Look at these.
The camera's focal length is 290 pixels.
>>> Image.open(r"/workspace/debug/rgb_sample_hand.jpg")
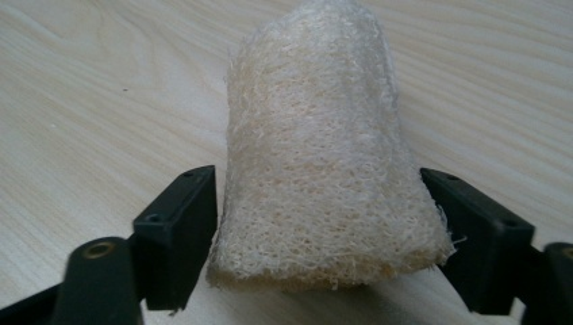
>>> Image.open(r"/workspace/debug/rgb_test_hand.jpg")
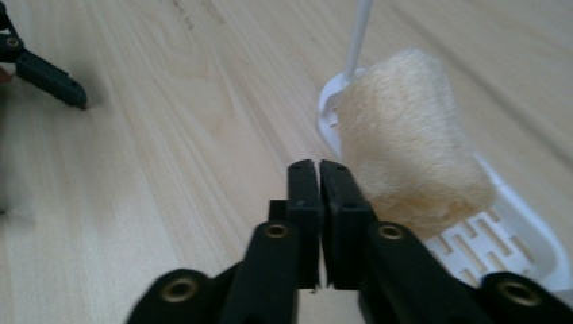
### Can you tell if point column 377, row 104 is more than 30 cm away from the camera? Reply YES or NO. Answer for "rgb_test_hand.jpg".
NO

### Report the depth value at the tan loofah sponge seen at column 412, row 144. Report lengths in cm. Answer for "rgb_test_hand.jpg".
12.6 cm

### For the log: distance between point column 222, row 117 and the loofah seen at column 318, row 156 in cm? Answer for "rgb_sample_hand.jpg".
8.6 cm

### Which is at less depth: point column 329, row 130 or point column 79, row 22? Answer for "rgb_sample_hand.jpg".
point column 329, row 130

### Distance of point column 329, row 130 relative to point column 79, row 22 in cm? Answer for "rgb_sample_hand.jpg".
18.3 cm

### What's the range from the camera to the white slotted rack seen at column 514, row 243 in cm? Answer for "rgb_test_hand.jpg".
16.0 cm

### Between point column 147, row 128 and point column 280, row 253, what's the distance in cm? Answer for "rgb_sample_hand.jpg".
10.9 cm

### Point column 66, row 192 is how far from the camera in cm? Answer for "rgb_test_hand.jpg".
18.3 cm

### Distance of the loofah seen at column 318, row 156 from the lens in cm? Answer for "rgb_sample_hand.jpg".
6.8 cm

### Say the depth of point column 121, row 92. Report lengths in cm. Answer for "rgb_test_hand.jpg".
22.0 cm

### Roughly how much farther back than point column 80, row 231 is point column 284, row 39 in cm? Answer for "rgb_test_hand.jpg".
7.1 cm

